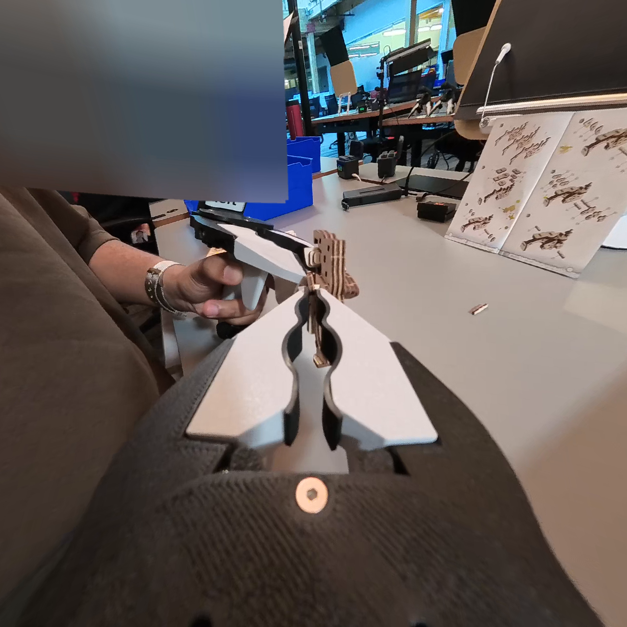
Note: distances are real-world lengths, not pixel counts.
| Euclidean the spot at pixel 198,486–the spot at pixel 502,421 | 218 millimetres |
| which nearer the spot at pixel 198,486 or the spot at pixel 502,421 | the spot at pixel 198,486 |
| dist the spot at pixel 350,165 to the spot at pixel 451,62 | 4180 millimetres |
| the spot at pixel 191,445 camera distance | 62 millimetres |
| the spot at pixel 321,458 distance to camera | 192 millimetres |
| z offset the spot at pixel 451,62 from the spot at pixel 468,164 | 1086 millimetres |
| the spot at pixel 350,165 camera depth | 790 millimetres |
